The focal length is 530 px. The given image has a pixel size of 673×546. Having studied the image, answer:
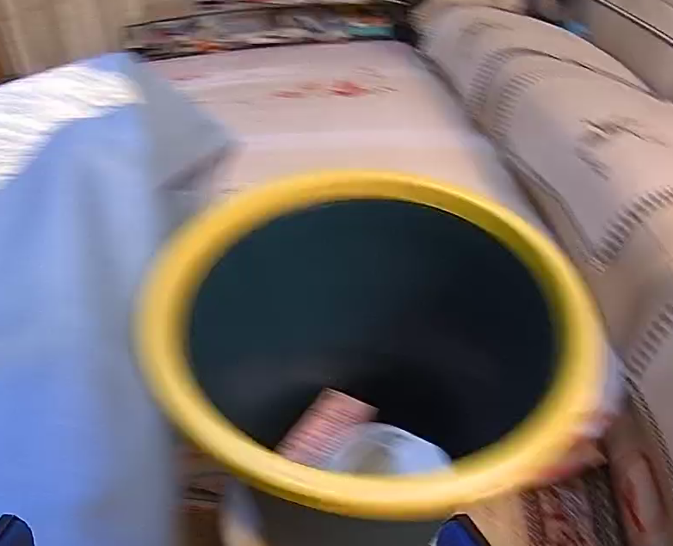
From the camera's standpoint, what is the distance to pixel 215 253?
31.2cm

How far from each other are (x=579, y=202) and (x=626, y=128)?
0.20 meters

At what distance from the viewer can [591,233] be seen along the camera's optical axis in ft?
2.91

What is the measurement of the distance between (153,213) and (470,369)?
0.23 m

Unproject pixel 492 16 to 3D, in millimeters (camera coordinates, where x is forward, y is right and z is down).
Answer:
(1552, 539, -854)

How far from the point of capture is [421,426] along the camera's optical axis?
0.42 m

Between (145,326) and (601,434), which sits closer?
(145,326)

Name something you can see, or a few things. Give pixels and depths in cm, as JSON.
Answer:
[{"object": "bin", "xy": [368, 334], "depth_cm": 40.8}, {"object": "packet", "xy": [325, 420], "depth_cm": 43.6}]

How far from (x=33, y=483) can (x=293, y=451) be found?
295mm

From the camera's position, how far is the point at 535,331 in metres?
0.29

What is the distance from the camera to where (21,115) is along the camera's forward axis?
34.9 centimetres

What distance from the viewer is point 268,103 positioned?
5.559 feet

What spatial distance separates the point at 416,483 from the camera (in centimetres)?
18.6

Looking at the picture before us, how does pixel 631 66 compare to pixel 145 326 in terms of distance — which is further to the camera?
pixel 631 66

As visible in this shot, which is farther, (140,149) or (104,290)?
(140,149)

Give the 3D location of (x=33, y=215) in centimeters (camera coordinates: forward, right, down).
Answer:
(25.0, -15.8, -3.7)

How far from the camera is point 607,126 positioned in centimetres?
94.0

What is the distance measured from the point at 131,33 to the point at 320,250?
2.51 metres
